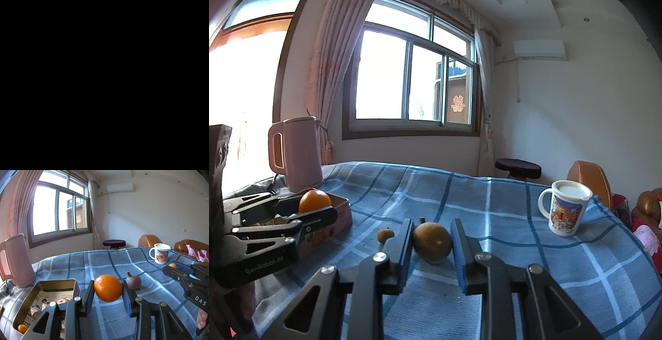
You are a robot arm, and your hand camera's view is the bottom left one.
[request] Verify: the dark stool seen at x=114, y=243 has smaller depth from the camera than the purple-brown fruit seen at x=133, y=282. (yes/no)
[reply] no
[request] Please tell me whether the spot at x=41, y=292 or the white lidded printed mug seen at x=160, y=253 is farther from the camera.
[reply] the white lidded printed mug seen at x=160, y=253
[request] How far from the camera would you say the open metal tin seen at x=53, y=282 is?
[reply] 22.2 centimeters
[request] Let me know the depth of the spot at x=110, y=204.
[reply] 228.6 centimeters
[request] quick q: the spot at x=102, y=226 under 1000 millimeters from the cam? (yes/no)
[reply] no
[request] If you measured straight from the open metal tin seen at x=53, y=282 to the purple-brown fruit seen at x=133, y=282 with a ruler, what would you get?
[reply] 24.2 centimeters
